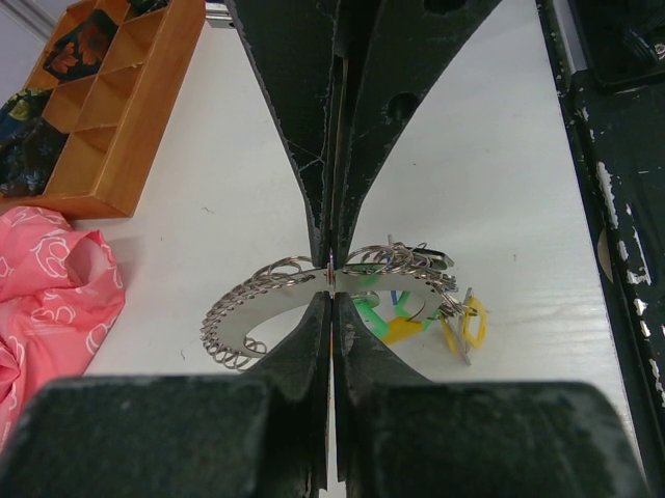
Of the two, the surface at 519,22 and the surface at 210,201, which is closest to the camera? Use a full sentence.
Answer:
In this photo, of the surface at 519,22 and the surface at 210,201, the one closer to the camera is the surface at 519,22.
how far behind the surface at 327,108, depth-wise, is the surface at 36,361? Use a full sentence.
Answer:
In this image, the surface at 36,361 is behind the surface at 327,108 by roughly 26.4cm.
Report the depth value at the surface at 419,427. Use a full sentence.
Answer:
The range from the camera to the surface at 419,427 is 3.1cm.
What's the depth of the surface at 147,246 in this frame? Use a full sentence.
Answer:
The camera sees the surface at 147,246 at a depth of 40.2cm.
